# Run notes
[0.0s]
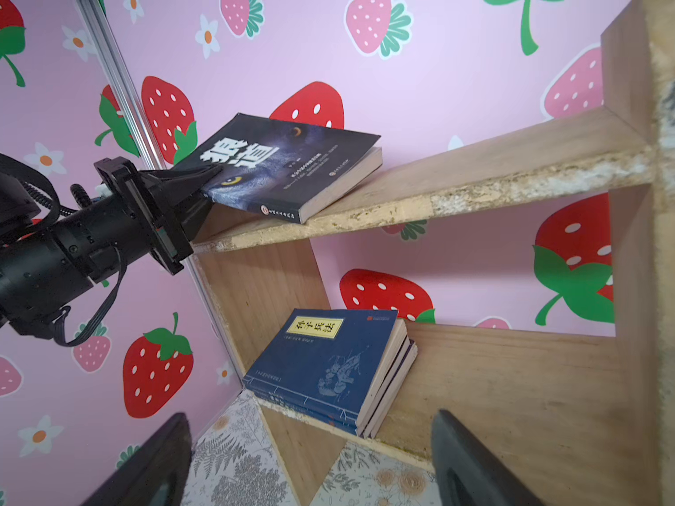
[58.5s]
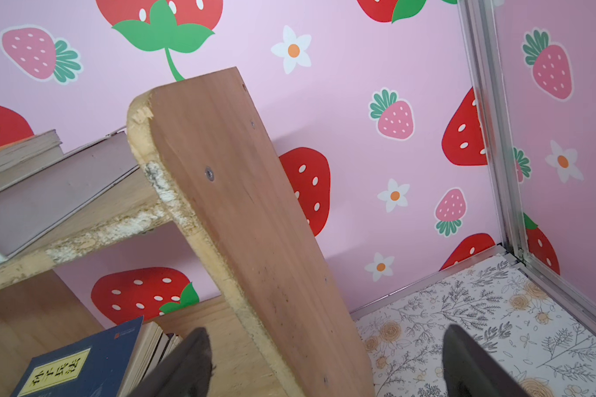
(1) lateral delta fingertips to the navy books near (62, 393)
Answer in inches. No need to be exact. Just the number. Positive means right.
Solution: -11
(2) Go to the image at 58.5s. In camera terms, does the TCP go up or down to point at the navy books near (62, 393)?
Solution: down
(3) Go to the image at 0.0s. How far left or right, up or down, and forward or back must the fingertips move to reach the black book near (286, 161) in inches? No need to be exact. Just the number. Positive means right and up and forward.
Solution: -1, +2, +9
